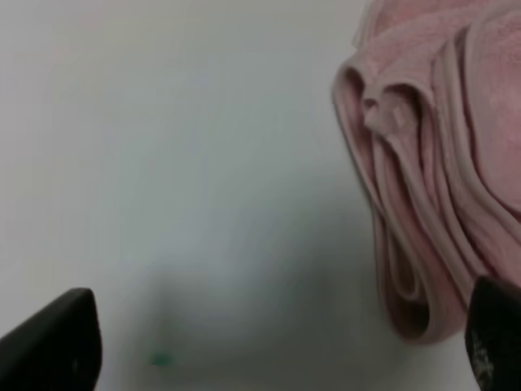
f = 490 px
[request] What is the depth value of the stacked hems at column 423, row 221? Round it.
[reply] 20cm
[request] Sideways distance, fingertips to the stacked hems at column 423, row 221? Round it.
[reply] 6cm to the right
